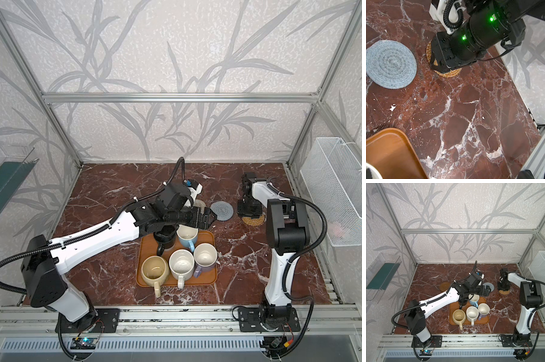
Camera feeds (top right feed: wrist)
Let me know the depth of the spot at pixel <410, 83>. Give it in meters.
=> 0.321m.
Checking: how far is the spot at pixel <435, 109> from my camera right now? Give it in meters.
=> 0.345m.
Need to know the nearer one: the spot at pixel <500, 61> or the spot at pixel <383, 47>.
=> The spot at pixel <383, 47>.
how much deeper in the frame is the spot at pixel <513, 145> than the spot at pixel <450, 141>
Give it in meters.
=> 0.111m.
the depth at the spot at pixel <478, 85>? Give it in meters.
=> 0.444m.
what's the real distance the spot at pixel <450, 141> to the spot at pixel <410, 83>
Give it in meters.
=> 0.154m.
Determine the distance from the spot at pixel <500, 61> to the spot at pixel <478, 85>. Give it in meters.
=> 0.148m.
